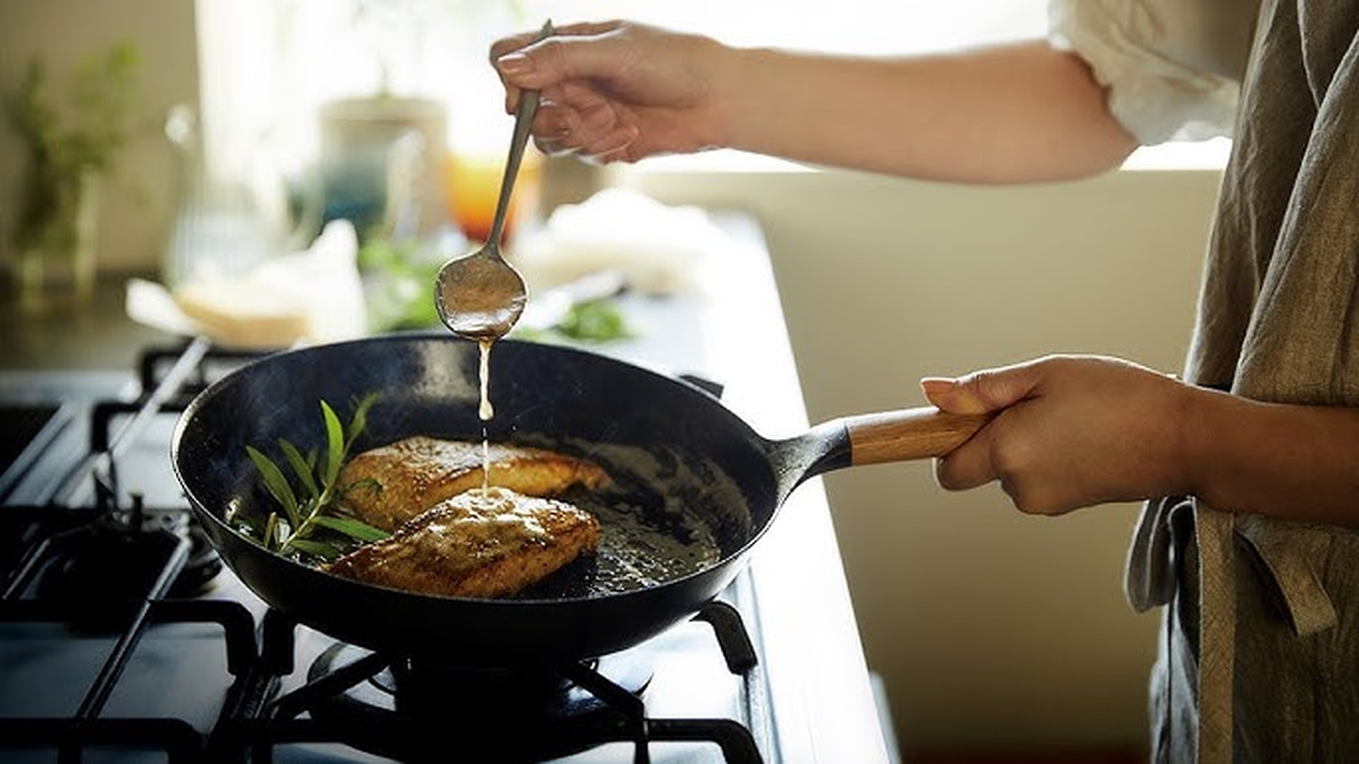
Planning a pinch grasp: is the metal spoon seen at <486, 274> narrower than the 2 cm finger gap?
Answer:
No
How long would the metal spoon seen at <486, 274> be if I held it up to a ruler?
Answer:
16.2 cm
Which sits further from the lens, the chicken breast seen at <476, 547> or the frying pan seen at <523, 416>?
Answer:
The frying pan
